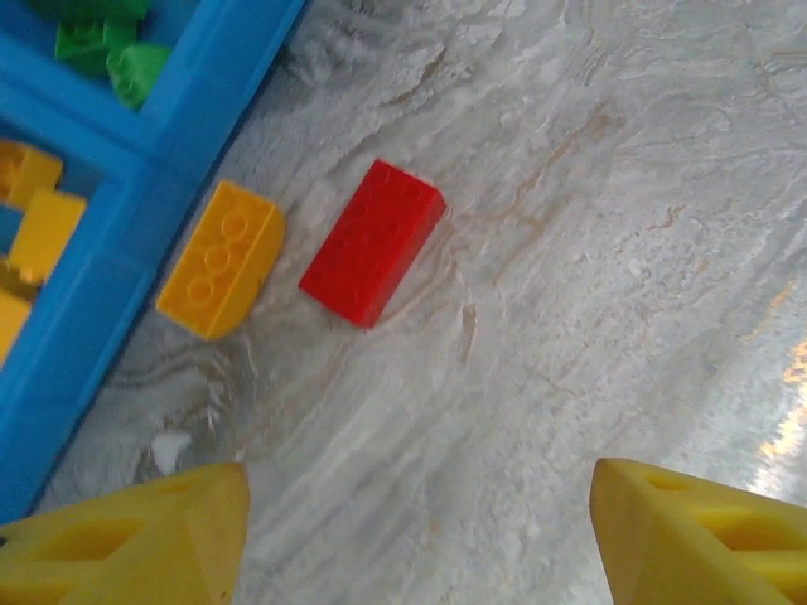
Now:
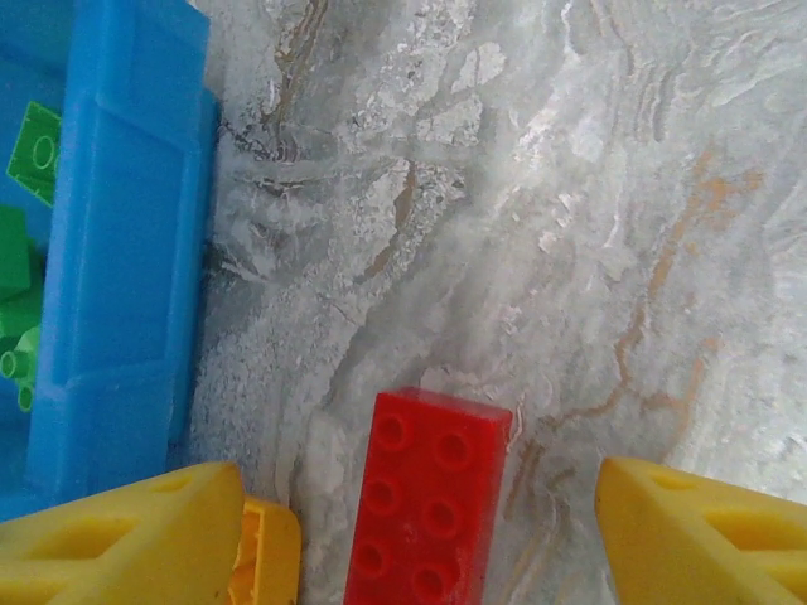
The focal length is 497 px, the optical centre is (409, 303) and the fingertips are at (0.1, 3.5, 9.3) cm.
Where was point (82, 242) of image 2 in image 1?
out of view
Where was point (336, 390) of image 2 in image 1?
[340, 166]
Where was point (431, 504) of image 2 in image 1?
[387, 220]
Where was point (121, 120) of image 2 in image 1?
out of view
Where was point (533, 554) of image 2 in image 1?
[426, 287]
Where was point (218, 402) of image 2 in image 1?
[250, 153]
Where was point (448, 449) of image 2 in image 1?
[411, 190]
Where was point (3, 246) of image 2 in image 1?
out of view
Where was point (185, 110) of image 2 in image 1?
out of view
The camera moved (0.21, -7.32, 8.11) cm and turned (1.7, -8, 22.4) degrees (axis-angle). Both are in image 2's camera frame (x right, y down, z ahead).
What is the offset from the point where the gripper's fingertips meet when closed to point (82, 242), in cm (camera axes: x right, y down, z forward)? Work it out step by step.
In image 1: out of view, so can't triangulate
Estimated depth ≈ 12.4 cm
Right of the camera = (x - centre x) × depth / focal length = (82 - 409) × 12.4 / 497 = -8.2 cm
Down from the camera = (y - centre y) × depth / focal length = (242 - 303) × 12.4 / 497 = -1.5 cm
From the fingertips = (right, down, depth) - fingertips = (-8.2, -1.5, 12.4) - (0.1, 3.5, 9.3) = (-8.3, -5.0, 3.1) cm
Between the fingers? no
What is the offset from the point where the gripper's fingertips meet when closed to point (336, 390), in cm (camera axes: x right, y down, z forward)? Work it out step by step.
In image 1: (340, 166)
Lens distortion: small
With the camera's turn undone = (340, 166) rotated by (-1.7, 8, -22.4) degrees = (365, 206)
Shift in y = 206 - 390 = -184 px
Pixels from centre = 206 - 303 = -97 px
Depth = (focal length × move down - pixels from centre × move ahead) / shift = (497 × (-7.32) - (-97) × 8.11) / (-184) = (-3638.04 - (-786.67)) / (-184) = -2851.37 / (-184) = 15.5 cm
Right of the camera = (x - centre x) × depth / focal length = (336 - 409) × 15.5 / 497 = -2.3 cm
Down from the camera = (y - centre y) × depth / focal length = (390 - 303) × 15.5 / 497 = 2.7 cm
From the fingertips = (right, down, depth) - fingertips = (-2.3, 2.7, 15.5) - (0.1, 3.5, 9.3) = (-2.4, -0.8, 6.2) cm
Between the fingers? no
